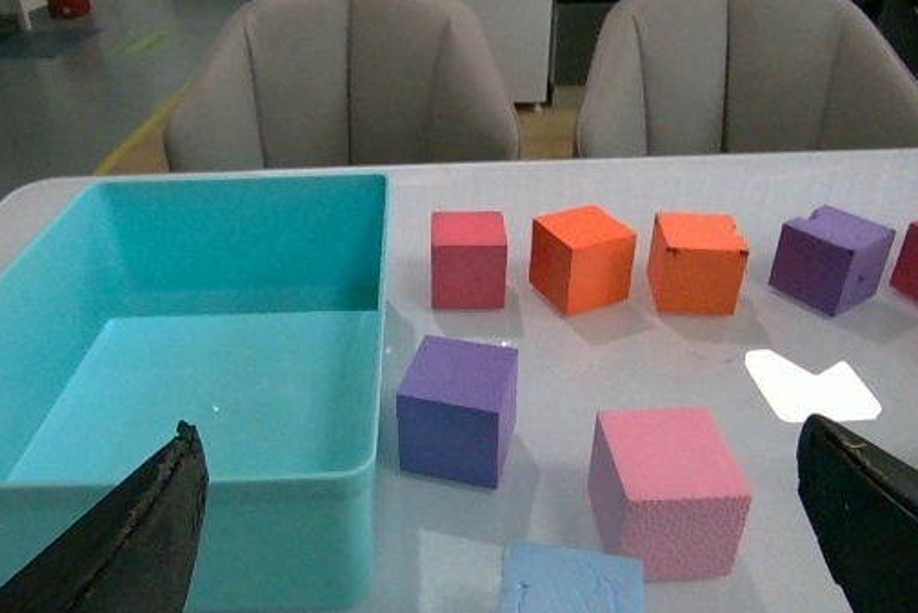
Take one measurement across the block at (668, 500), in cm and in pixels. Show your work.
True size ≈ 8.4 cm
Endpoints: (665, 410), (672, 579)
Size in pixels = √((672 − 665)² + (579 − 410)²) = 169 px
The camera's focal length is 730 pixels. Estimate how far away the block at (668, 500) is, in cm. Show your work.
Distance = focal length × true size ÷ size in pixels = 730 × 8.4 ÷ 169 = 36.3 cm
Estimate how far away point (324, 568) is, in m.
0.334
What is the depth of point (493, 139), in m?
0.951
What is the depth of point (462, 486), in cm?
42.9
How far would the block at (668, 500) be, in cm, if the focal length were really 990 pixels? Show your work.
Distance = focal length × true size ÷ size in pixels = 990 × 8.4 ÷ 169 = 49.2 cm
